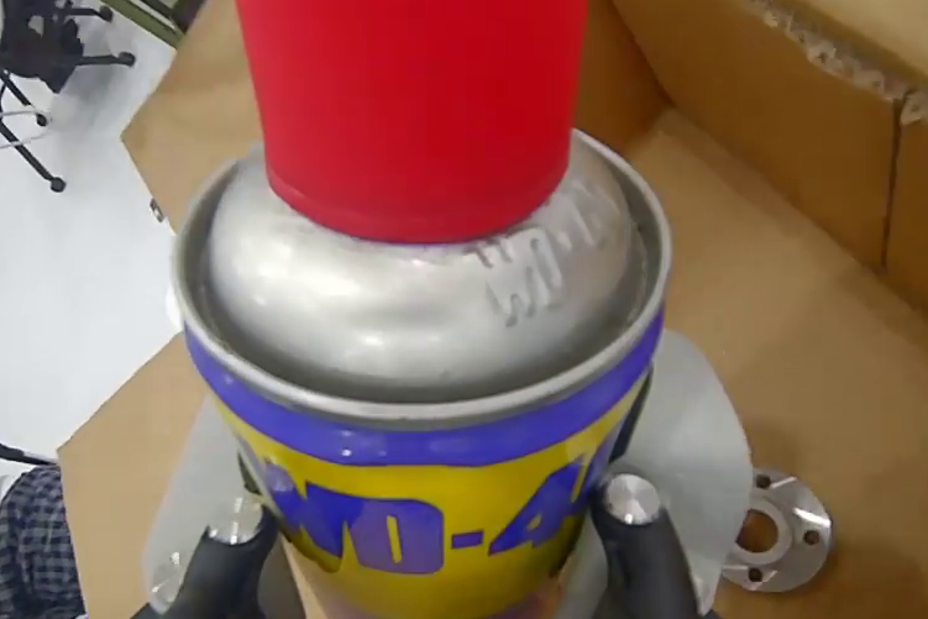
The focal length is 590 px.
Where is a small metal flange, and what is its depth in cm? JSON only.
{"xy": [772, 533], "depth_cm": 26.3}
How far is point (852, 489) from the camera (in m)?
0.251
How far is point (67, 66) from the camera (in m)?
2.006
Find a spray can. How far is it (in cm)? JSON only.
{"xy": [415, 358], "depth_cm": 6.6}
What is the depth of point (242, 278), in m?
0.072
